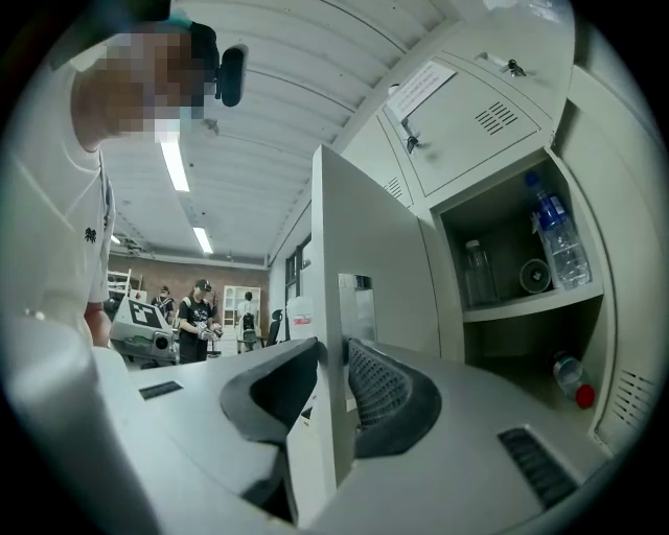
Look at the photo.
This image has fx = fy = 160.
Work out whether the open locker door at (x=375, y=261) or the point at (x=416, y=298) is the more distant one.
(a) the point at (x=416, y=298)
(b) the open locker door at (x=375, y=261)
a
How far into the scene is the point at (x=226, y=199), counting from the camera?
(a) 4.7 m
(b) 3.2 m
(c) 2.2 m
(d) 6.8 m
c
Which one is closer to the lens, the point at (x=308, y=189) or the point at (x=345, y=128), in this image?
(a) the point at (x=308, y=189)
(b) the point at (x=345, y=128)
b
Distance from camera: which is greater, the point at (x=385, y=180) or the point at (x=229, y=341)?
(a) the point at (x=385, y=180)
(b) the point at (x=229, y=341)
b
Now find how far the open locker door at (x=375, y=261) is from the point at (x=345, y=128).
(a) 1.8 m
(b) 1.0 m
a
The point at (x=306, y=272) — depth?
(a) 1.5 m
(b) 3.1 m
b
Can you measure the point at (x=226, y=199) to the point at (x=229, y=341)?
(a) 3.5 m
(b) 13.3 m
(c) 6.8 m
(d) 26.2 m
a
